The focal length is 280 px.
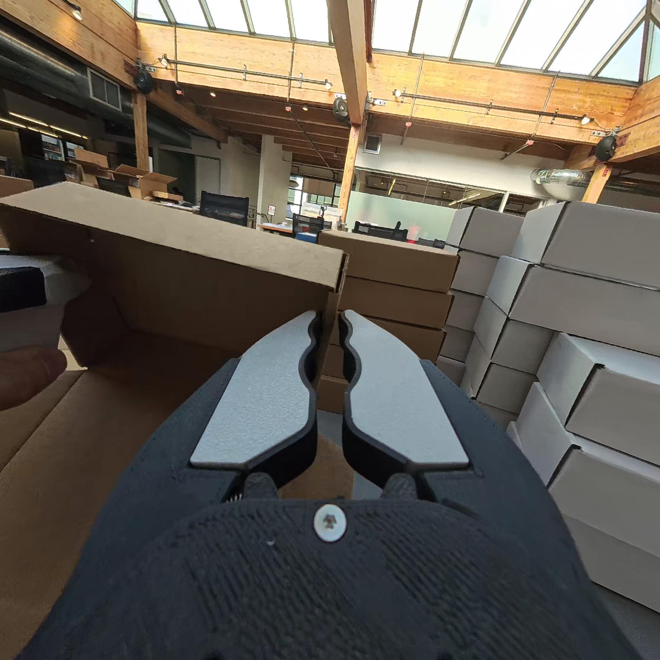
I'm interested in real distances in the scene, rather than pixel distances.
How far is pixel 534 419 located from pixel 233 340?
272 mm

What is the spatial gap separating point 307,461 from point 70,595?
0.048 m

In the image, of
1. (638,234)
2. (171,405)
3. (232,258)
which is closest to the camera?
(232,258)

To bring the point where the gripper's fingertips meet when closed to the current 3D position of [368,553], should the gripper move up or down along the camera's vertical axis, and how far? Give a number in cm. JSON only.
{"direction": "down", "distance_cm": 4.5}

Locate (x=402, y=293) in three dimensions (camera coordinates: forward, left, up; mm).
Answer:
(309, -81, 40)

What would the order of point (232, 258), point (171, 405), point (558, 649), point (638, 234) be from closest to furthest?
point (558, 649) < point (232, 258) < point (171, 405) < point (638, 234)

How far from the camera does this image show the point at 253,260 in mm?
119

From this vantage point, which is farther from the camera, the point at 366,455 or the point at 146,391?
the point at 146,391

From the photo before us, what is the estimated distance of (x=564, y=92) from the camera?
15.964 feet

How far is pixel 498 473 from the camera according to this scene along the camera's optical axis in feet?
0.204

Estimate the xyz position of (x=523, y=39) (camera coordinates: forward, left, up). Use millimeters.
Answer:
(4640, -3246, 4865)

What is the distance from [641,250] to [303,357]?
29.7 cm

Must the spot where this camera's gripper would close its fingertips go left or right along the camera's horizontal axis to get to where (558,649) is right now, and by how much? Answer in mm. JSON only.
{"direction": "right", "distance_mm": 30}

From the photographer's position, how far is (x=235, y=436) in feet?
0.228

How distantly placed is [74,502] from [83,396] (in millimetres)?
59

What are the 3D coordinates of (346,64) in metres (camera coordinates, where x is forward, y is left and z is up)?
(3.591, -0.212, 3.440)

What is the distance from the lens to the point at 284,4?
4875 millimetres

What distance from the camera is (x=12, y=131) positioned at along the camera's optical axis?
15.445 ft

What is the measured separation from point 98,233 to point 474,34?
23.714 feet

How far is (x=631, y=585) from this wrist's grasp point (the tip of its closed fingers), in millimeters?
294

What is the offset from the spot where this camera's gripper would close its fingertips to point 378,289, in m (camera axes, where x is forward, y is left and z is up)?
(0.167, -0.054, 0.038)

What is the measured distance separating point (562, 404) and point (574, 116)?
734.7cm

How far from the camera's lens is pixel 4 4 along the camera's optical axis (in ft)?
11.579

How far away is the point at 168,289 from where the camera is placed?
0.175 metres

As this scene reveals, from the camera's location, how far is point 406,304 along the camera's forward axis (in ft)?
1.024

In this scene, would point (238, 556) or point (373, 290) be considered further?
point (373, 290)

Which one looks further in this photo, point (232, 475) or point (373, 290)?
point (373, 290)
